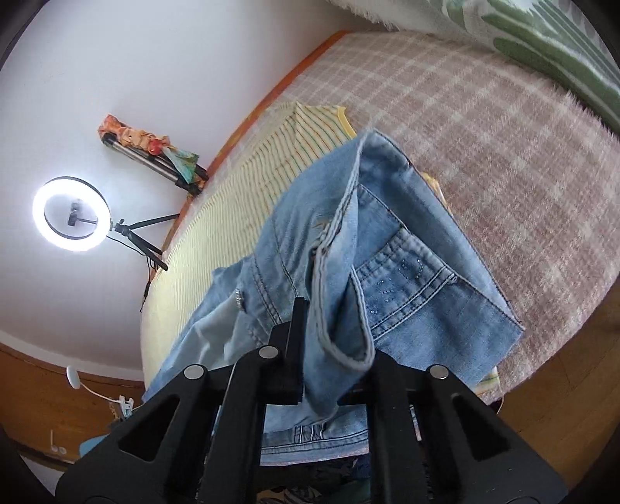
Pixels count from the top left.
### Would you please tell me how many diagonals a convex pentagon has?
A convex pentagon has five diagonals.

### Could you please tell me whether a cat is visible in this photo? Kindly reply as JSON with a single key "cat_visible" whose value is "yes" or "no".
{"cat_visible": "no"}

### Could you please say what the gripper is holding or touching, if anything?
A blue denim garment

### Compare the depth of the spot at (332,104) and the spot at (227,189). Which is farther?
The spot at (227,189)

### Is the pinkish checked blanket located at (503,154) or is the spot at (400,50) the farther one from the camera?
The spot at (400,50)

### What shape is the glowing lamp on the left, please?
A round ring

